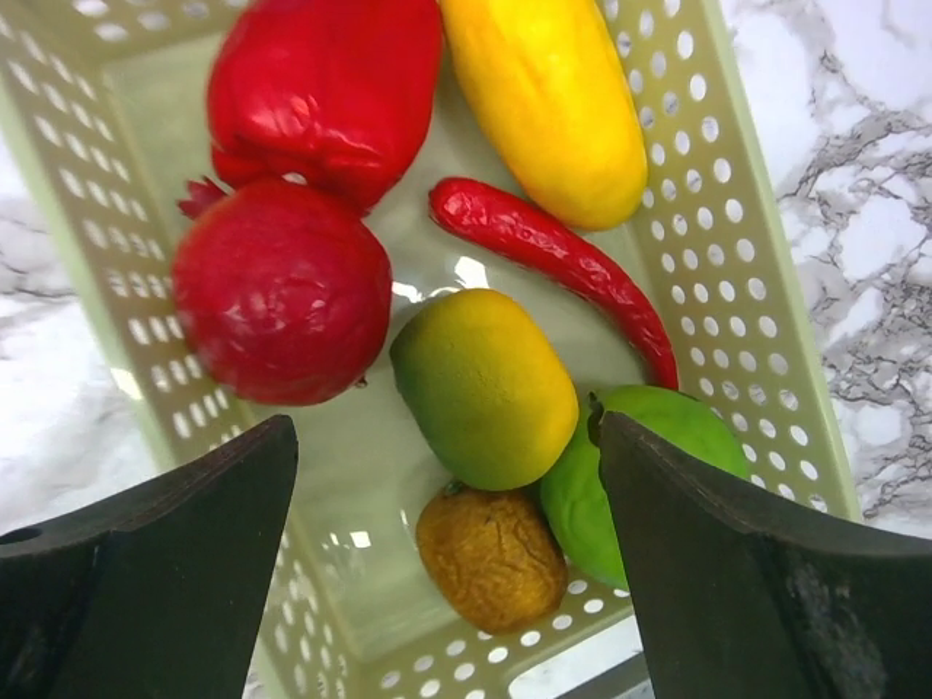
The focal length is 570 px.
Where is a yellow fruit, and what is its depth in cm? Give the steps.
Pixel: (535, 61)
Edge pixels: (481, 127), (624, 82)
Size in the image = sqrt((624 - 481)**2 + (127 - 82)**2) = 150 px
Actual size ~ 5.4 cm
Distance = focal length * actual size / size in the image = 570 * 5.4 / 150 = 20.5 cm
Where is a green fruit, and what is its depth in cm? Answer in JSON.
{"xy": [574, 498], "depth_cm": 20.8}
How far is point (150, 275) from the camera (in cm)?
18.9
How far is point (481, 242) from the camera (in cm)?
23.2
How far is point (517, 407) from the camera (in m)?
0.18
